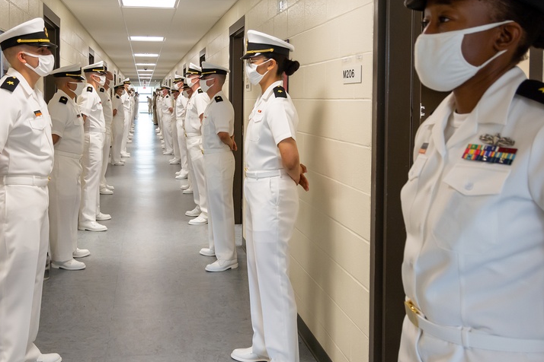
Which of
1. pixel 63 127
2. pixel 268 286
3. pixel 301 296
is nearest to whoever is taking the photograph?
pixel 268 286

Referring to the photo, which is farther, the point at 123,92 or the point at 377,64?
the point at 123,92

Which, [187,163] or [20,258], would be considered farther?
[187,163]

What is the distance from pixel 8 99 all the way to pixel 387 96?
1.78 meters

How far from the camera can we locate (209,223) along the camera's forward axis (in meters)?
6.17

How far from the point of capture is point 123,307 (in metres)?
4.81

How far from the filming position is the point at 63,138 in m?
5.42

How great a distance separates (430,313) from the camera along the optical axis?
127 cm

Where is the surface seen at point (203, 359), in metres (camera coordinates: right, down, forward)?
(-0.41, 1.06, 3.85)

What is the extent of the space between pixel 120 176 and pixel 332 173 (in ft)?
30.6

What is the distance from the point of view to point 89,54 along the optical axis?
35.3 feet

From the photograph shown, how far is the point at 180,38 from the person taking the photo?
39.4 ft

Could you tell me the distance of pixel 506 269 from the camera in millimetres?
1158

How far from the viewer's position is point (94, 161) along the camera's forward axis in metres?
7.50

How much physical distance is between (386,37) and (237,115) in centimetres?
492

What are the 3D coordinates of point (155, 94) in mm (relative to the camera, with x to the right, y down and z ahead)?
(-5261, -3908, 29185)

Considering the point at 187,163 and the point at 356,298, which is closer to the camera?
the point at 356,298

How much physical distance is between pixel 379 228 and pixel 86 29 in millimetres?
8892

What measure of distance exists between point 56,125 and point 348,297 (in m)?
3.01

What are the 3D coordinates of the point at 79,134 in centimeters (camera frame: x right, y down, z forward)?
(-162, -40, 551)

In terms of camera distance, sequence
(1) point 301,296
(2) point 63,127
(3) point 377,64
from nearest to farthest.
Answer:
1. (3) point 377,64
2. (1) point 301,296
3. (2) point 63,127

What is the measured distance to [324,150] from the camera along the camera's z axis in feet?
12.2

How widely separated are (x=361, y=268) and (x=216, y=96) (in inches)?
117
